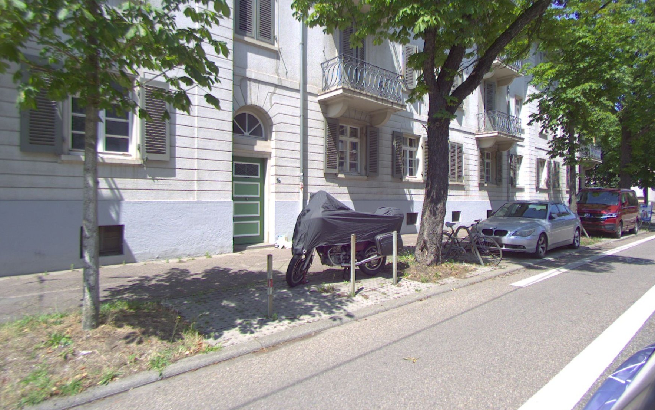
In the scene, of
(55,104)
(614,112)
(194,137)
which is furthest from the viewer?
(614,112)

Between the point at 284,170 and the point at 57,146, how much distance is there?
5263 mm

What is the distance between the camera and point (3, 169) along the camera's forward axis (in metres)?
6.28

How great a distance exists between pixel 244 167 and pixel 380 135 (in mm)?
4951

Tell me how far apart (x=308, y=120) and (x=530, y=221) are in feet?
21.7

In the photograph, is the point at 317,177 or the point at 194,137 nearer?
the point at 194,137

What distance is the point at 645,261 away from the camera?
898 cm

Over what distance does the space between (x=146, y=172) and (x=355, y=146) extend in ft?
23.6

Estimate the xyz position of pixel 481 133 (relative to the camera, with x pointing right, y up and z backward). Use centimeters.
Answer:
(730, 325, -1744)

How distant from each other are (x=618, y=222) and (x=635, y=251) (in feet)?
15.8

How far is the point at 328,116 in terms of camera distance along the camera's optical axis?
11.3m

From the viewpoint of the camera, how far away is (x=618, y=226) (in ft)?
47.6

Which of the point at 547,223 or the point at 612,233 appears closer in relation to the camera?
the point at 547,223

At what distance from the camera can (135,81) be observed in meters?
3.80

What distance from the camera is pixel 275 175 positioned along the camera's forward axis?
10.2m

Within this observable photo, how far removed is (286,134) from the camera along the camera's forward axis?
10413mm

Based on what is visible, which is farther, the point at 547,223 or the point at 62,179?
the point at 547,223

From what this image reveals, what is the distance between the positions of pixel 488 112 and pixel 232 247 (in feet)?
48.8

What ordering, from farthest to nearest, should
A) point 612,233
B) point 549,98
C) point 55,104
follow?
point 612,233 > point 549,98 > point 55,104

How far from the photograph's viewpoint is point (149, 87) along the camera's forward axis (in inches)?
149

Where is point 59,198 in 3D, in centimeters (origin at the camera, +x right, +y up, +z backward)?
(-500, 12, -682)

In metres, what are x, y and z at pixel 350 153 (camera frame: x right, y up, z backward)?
(0.81, 1.74, -12.85)

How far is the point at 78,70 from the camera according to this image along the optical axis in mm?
3400
